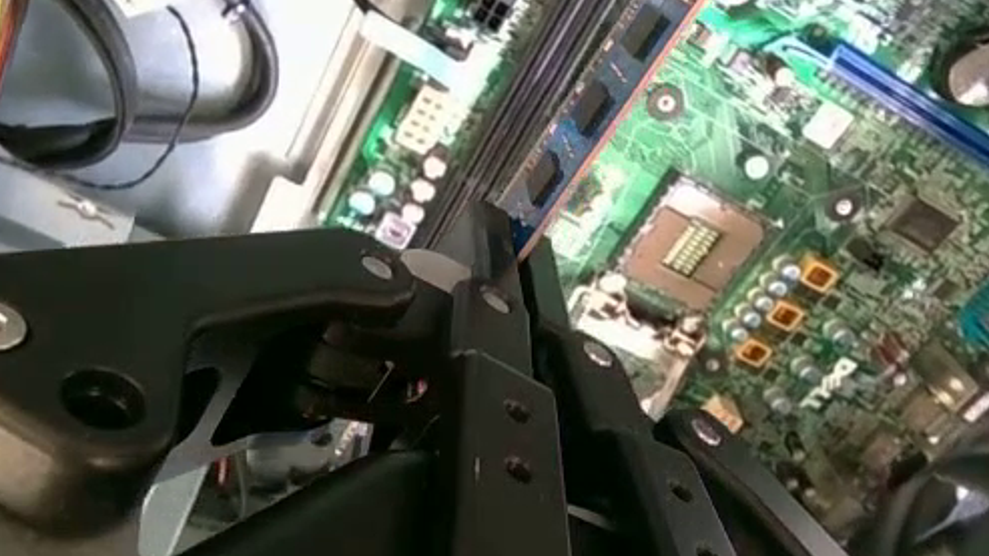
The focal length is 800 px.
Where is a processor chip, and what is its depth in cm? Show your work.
Position in the image: (697, 239)
Edge pixels: (661, 294), (724, 201)
Size in pixels = √((724 − 661)² + (294 − 201)²) = 112 px
Physical size ≈ 3.9 cm
Depth = focal length × physical size ÷ size in pixels = 800 × 3.9 ÷ 112 = 27.9 cm
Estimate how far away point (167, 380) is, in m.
0.07
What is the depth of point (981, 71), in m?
0.24
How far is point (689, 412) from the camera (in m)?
0.12
